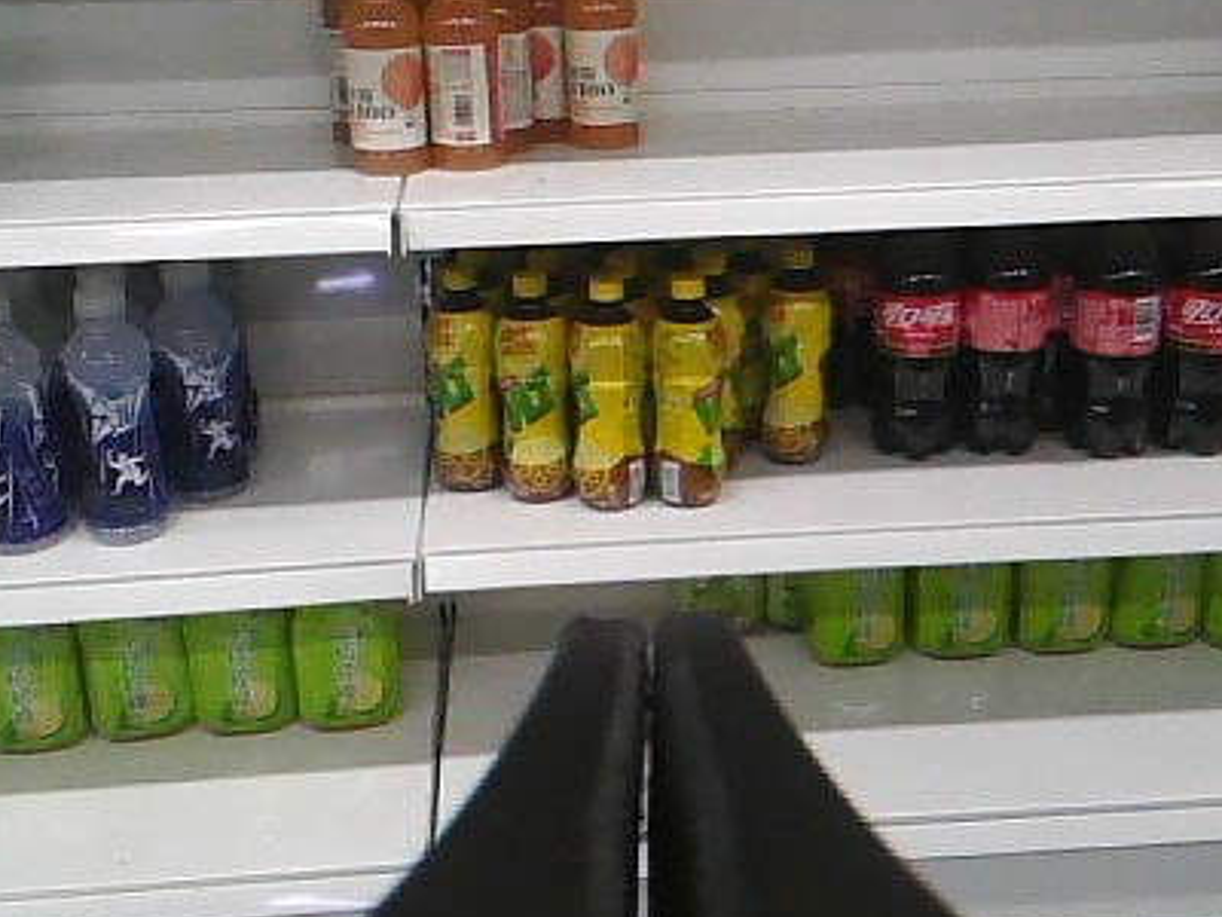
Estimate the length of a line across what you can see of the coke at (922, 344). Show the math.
Actual size ≈ 7.4 cm
Edges: (873, 343), (956, 346)
Apparent size = sqrt((956 - 873)^2 + (346 - 343)^2) = 83 px
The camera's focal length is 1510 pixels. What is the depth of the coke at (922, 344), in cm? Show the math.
Depth = focal length * actual size / apparent size = 1510 * 7.4 / 83 = 134.6 cm
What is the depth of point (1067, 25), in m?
1.490
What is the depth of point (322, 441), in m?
1.473
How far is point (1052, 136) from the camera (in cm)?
134.4
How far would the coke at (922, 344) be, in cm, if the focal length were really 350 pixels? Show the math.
Depth = focal length * actual size / apparent size = 350 * 7.4 / 83 = 31.2 cm
